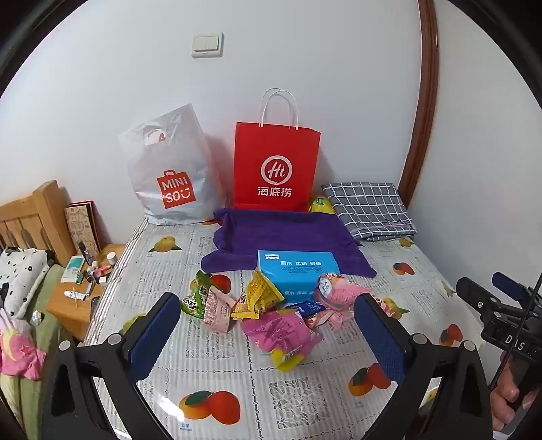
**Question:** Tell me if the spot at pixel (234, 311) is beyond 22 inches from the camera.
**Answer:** no

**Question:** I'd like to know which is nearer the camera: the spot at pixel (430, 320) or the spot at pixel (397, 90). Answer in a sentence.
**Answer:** Measured from the camera, the closer of the spot at pixel (430, 320) and the spot at pixel (397, 90) is the spot at pixel (430, 320).

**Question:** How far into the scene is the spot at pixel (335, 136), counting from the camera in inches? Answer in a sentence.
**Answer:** Relative to the camera, the spot at pixel (335, 136) sits at a depth of 24.0 inches.

